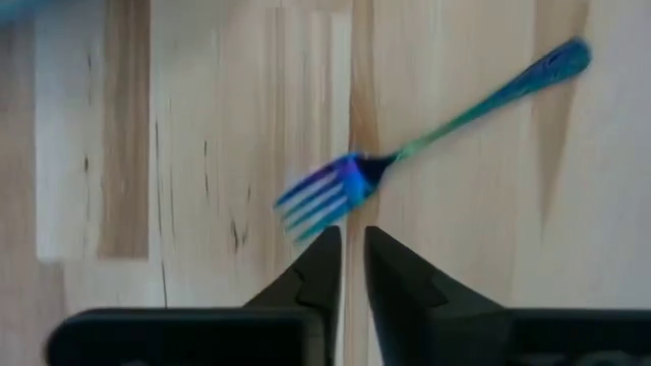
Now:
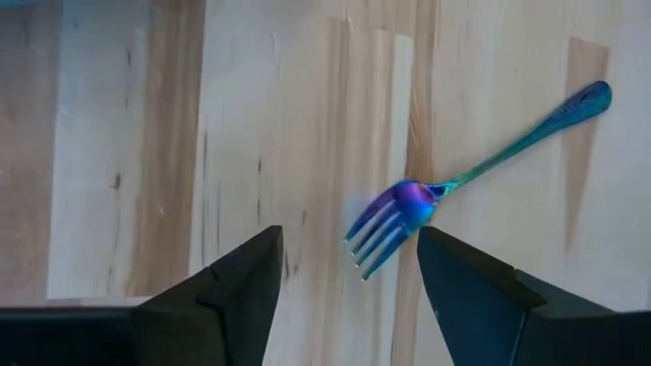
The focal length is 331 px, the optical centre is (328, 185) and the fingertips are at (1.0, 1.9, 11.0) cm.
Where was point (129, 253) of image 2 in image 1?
[99, 224]
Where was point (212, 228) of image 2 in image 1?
[166, 204]
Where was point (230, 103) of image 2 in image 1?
[176, 95]
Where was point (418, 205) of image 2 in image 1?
[362, 176]
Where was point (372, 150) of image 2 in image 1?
[314, 127]
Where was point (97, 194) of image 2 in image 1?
[70, 177]
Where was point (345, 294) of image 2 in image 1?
[293, 258]
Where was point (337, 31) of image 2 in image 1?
[272, 16]
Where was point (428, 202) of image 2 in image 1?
[372, 174]
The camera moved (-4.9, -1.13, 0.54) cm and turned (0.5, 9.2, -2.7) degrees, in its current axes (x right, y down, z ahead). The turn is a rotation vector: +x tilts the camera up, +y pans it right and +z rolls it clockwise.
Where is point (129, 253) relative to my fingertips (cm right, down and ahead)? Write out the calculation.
Match in image 1: (99, 224)
Lens distortion: small
Without the rotation = (99, 224) rotated by (-0.5, -9.2, 2.7) degrees = (7, 219)
Shift in x = 7 - 129 = -122 px
Pixels from centre = 7 - 328 = -321 px
Depth = (focal length * move right - pixels from centre * move ahead) / shift = (331 * (-4.9) - (-321) * 0.54) / (-122) = (-1621.9 - (-173.34)) / (-122) = -1448.56 / (-122) = 11.9 cm
Right of the camera = (x - centre x) * depth / focal length = (129 - 328) * 11.9 / 331 = -7.2 cm
Down from the camera = (y - centre y) * depth / focal length = (253 - 185) * 11.9 / 331 = 2.4 cm
Offset = (right, down, depth) - fingertips = (-7.2, 2.4, 11.9) - (1.0, 1.9, 11.0) = (-8.2, 0.5, 0.9) cm
Between the fingers? no
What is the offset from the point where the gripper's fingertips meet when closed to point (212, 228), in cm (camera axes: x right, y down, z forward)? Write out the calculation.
Match in image 1: (166, 204)
Lens distortion: small
Without the rotation = (166, 204) rotated by (-0.5, -9.2, 2.7) degrees = (93, 199)
Shift in x = 93 - 212 = -119 px
Pixels from centre = 93 - 328 = -235 px
Depth = (focal length * move right - pixels from centre * move ahead) / shift = (331 * (-4.9) - (-235) * 0.54) / (-119) = (-1621.9 - (-126.9)) / (-119) = -1495 / (-119) = 12.6 cm
Right of the camera = (x - centre x) * depth / focal length = (212 - 328) * 12.6 / 331 = -4.4 cm
Down from the camera = (y - centre y) * depth / focal length = (228 - 185) * 12.6 / 331 = 1.6 cm
Offset = (right, down, depth) - fingertips = (-4.4, 1.6, 12.6) - (1.0, 1.9, 11.0) = (-5.4, -0.3, 1.6) cm
Between the fingers? no
